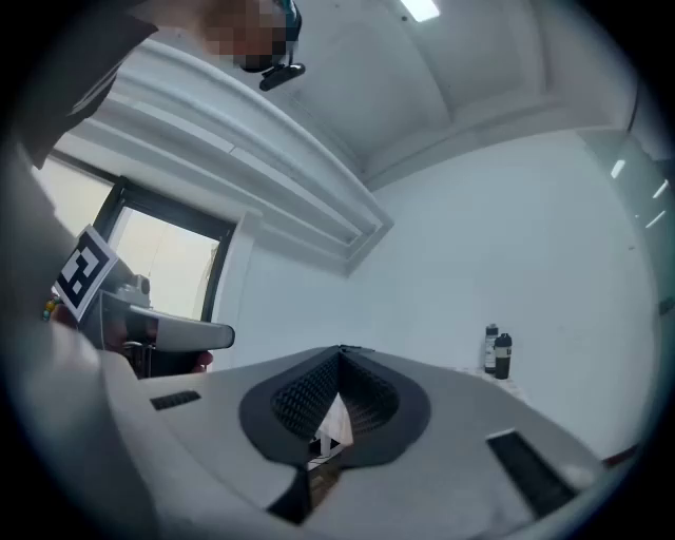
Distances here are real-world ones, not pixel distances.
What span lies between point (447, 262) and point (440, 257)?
0.061 m

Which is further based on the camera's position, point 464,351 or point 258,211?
point 258,211

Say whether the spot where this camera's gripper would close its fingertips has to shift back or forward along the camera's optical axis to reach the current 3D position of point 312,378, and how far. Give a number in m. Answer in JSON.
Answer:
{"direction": "back", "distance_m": 0.036}

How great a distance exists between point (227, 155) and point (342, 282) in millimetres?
1362

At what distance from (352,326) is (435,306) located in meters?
0.708

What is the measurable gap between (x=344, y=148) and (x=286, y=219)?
1.477 metres

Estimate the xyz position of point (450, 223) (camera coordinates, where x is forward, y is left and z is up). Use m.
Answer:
(1.001, -0.821, 0.330)

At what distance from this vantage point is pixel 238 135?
62.6cm

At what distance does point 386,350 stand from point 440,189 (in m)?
1.360

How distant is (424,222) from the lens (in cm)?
115.0

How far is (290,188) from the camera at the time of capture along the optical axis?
109.5 cm

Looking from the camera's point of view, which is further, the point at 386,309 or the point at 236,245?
the point at 386,309

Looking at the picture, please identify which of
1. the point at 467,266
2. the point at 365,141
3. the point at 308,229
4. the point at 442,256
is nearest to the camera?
the point at 467,266

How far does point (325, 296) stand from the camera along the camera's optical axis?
1325 mm

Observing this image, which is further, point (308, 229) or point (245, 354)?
point (308, 229)

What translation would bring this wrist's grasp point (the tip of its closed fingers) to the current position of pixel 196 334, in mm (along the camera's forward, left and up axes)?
(1, 120, -7)

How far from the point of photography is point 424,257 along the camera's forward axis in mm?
1087

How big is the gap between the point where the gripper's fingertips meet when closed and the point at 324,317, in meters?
1.218

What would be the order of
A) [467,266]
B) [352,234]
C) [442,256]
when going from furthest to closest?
1. [352,234]
2. [442,256]
3. [467,266]

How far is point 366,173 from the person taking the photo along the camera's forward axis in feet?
6.400

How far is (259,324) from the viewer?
896 millimetres

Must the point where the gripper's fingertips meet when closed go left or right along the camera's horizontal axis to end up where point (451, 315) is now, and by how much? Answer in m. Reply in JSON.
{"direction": "right", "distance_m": 0.721}

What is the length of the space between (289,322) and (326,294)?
404 millimetres

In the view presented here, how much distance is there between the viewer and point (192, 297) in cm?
82.8

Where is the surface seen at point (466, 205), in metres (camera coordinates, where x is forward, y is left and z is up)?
(0.935, -0.937, 0.462)

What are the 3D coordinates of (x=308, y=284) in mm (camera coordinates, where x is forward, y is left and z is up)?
(1227, 237, -127)

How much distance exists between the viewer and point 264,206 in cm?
106.8
